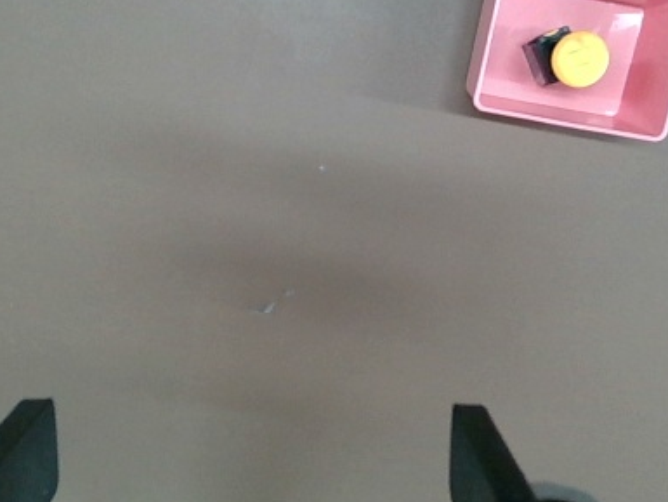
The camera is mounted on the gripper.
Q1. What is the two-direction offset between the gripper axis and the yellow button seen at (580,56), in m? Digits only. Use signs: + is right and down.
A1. (0.206, -0.107)

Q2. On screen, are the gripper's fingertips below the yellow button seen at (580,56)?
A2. yes

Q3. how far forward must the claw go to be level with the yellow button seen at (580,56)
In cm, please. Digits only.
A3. 31.5

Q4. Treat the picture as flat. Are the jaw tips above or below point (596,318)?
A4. below

